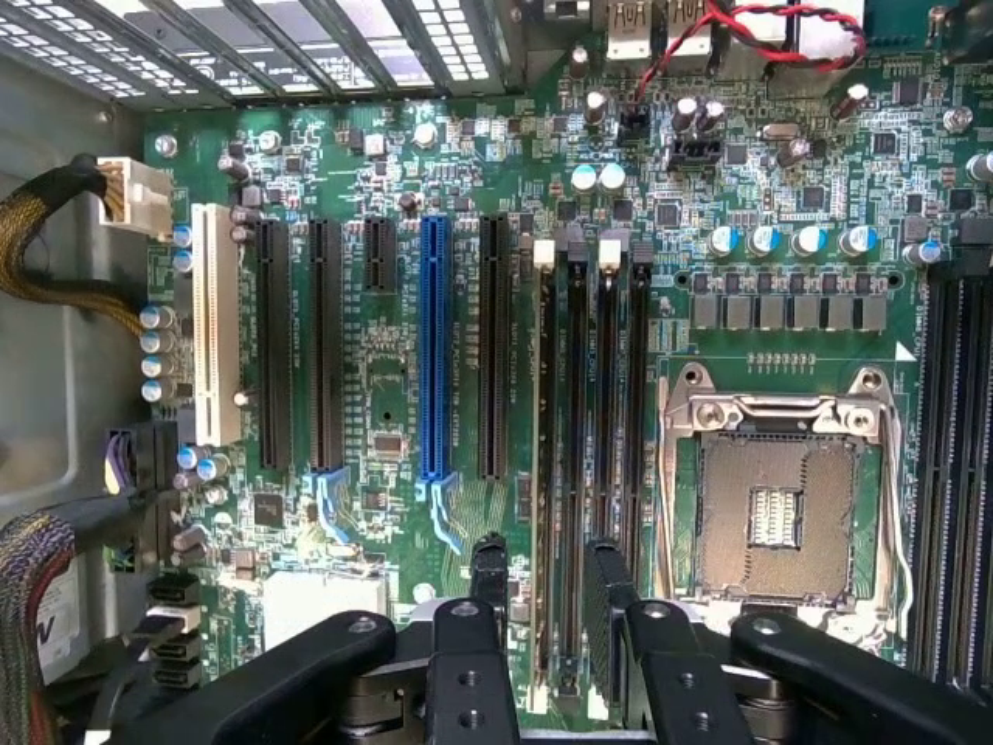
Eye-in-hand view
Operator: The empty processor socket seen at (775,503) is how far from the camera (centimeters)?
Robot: 20.1
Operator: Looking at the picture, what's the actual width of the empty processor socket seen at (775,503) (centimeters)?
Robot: 4.8
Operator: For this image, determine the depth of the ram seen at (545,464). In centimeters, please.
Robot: 21.0
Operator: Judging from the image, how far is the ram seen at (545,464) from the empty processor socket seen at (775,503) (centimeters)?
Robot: 7.7
